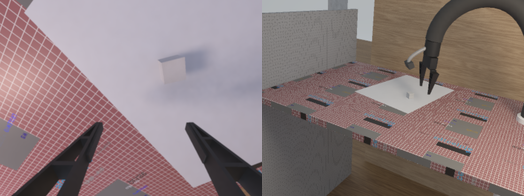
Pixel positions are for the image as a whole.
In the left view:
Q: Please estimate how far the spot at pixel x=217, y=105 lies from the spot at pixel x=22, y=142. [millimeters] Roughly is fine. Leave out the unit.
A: 310
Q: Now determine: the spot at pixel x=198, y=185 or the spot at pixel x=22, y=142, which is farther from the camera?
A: spot at pixel x=198, y=185
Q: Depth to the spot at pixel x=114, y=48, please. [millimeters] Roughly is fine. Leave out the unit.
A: 137
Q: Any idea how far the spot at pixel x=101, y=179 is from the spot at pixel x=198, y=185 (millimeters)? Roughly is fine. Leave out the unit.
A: 202
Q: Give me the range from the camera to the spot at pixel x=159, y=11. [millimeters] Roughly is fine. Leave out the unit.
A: 121
